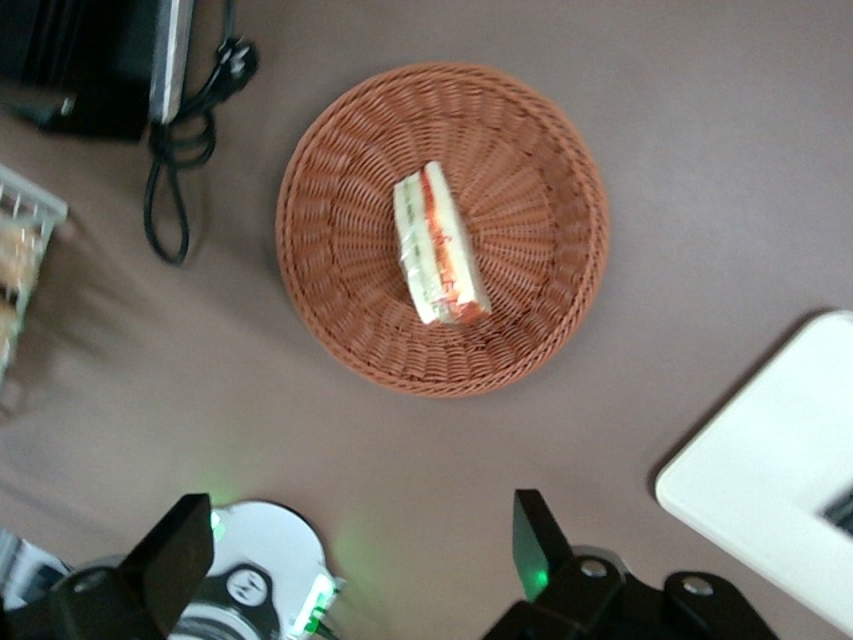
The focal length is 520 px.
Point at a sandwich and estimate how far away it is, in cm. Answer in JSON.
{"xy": [439, 243], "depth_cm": 41.8}
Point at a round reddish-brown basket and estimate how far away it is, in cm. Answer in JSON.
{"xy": [335, 314], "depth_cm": 50.6}
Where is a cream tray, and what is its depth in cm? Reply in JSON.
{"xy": [760, 467], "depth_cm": 53.8}
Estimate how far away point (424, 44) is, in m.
0.461
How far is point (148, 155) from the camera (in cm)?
51.8
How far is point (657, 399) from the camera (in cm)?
53.2
